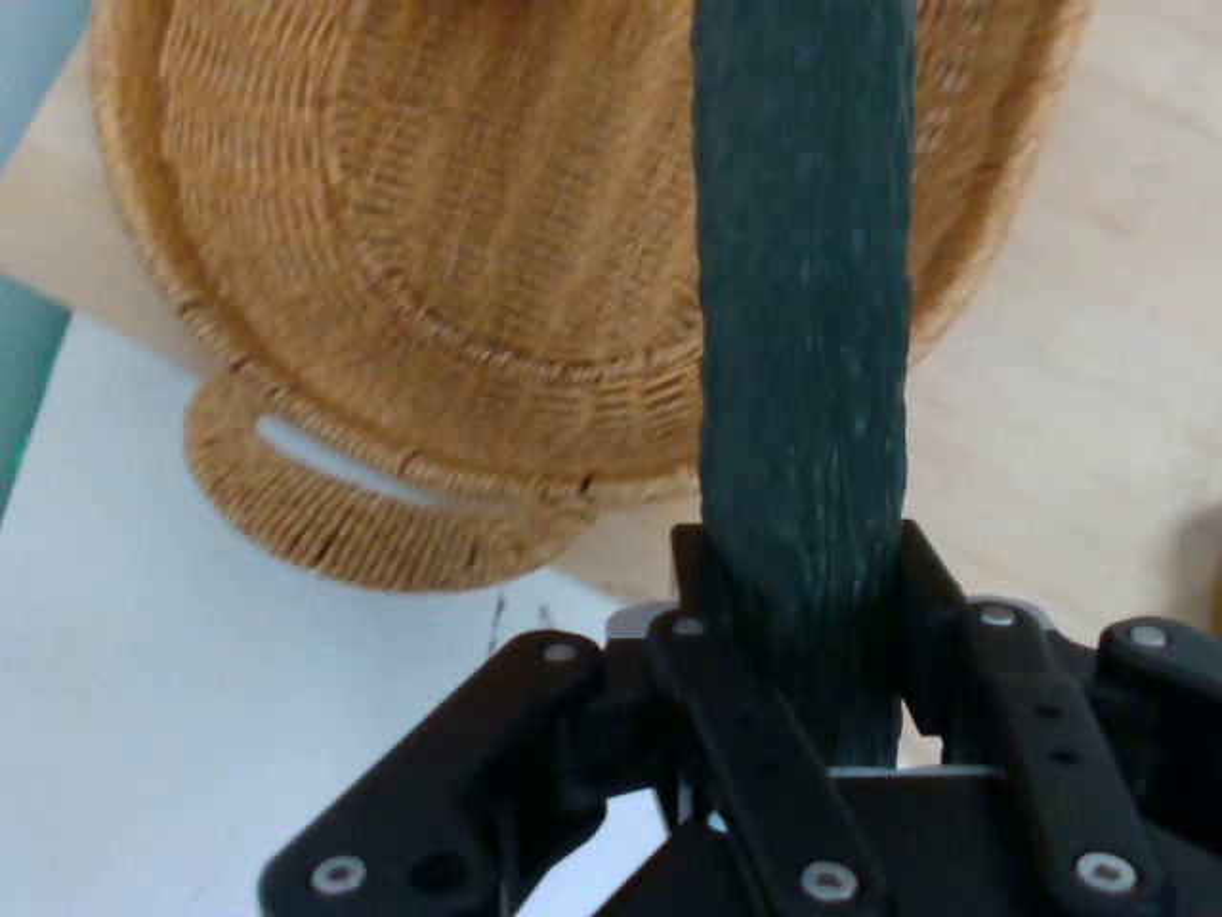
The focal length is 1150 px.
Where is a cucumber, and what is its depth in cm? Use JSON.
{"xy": [802, 325], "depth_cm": 16.4}
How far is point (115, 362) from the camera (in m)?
0.402
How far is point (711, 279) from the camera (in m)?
0.173
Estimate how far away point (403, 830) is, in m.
0.109
